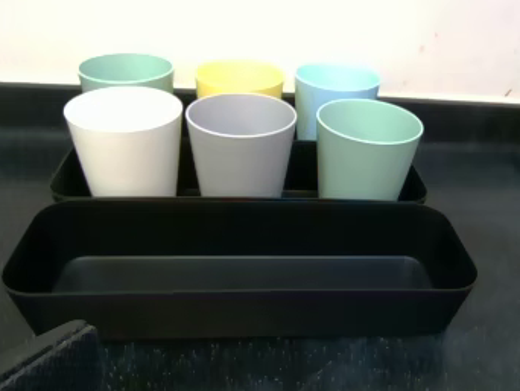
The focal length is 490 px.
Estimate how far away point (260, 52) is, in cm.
51.9
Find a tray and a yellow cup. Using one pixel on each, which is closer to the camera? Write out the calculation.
Tray: at (161, 270), depth ≈ 34.2 cm
Yellow cup: at (244, 73), depth ≈ 46.4 cm
Compare the depths: 34.2 < 46.4
Closer: tray
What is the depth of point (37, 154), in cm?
47.0
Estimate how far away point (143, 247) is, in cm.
34.6
